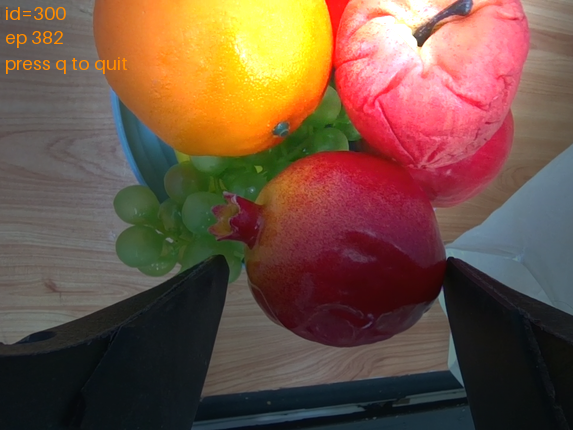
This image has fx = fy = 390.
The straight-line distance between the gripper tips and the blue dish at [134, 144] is 4.7in.
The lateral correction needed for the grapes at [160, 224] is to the left.
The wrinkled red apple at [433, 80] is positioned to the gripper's right.
